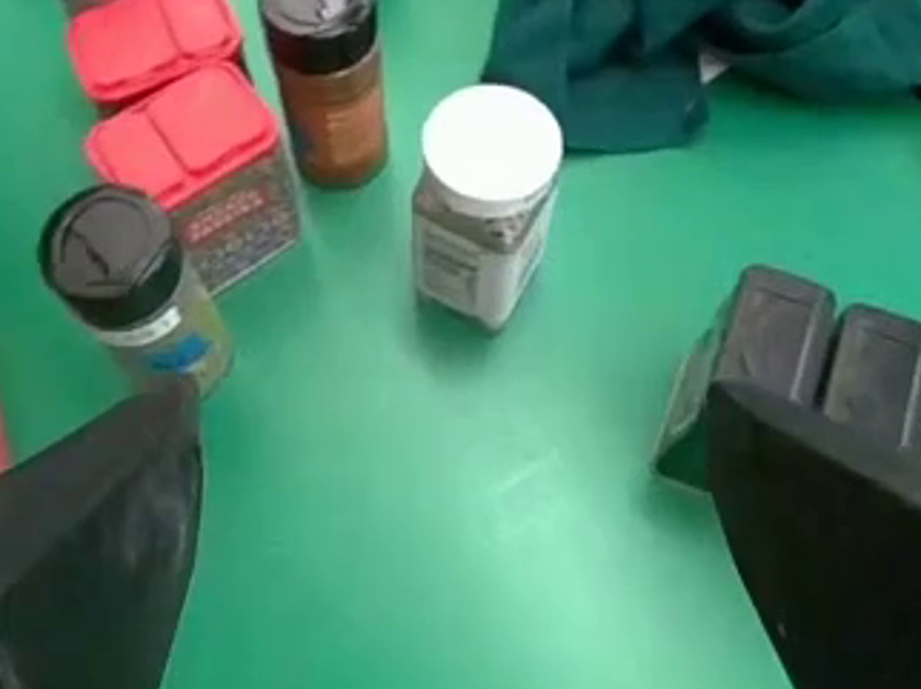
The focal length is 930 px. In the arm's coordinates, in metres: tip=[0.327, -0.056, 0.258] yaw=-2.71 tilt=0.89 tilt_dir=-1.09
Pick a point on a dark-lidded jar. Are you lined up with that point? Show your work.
Dark-lidded jar: pixel (121, 278)
Spot straight below the gripper: (450, 675)
Error right in the image ≈ -0.101 m
Error up in the image ≈ 0.104 m
Image right, in the arm's axes = (cos(yaw), sin(yaw)) = (cos(-2.71), sin(-2.71)) = (-0.908, -0.418)
Image up, in the arm's axes = (-sin(yaw), cos(yaw)) = (0.418, -0.908)
Move = error right × image right + error up × image up = -0.101 × (-0.908, -0.418) + 0.104 × (0.418, -0.908) = (0.135, -0.052) m
Target = tip + move = (0.327, -0.056) + (0.135, -0.052) = (0.462, -0.108) m
Length of the move = √(0.135² + (-0.052)²) = 0.145 m
Lined up (within 0.02 m)? 0.145 ≥ 0.02, so no
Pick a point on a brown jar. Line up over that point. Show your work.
Brown jar: pixel (318, 7)
Spot straight below the gripper: (450, 675)
Error right in the image ≈ -0.041 m
Error up in the image ≈ 0.213 m
Image right, in the arm's axes = (cos(yaw), sin(yaw)) = (cos(-2.71), sin(-2.71)) = (-0.908, -0.418)
Image up, in the arm's axes = (-sin(yaw), cos(yaw)) = (0.418, -0.908)
Move = error right × image right + error up × image up = -0.041 × (-0.908, -0.418) + 0.213 × (0.418, -0.908) = (0.126, -0.176) m
Target = tip + move = (0.327, -0.056) + (0.126, -0.176) = (0.453, -0.232) m
Length of the move = √(0.126² + (-0.176)²) = 0.216 m
Lined up before moving (within 0.02 m)? 0.216 ≥ 0.02, so no
